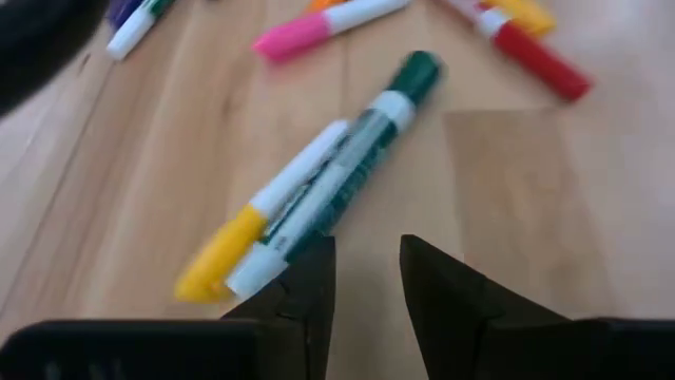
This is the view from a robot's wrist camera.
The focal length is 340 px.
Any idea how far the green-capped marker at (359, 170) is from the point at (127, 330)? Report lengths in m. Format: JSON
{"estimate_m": 0.094}
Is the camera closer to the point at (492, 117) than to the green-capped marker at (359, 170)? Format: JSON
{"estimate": false}
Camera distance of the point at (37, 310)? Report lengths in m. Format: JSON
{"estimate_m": 0.120}
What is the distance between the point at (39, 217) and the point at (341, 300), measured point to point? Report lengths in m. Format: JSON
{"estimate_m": 0.127}
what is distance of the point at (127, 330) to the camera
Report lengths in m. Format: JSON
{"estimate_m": 0.035}
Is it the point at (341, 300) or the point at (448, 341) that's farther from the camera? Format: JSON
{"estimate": "point at (341, 300)"}
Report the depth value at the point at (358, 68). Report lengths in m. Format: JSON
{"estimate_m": 0.163}
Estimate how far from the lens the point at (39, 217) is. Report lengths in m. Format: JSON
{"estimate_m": 0.137}
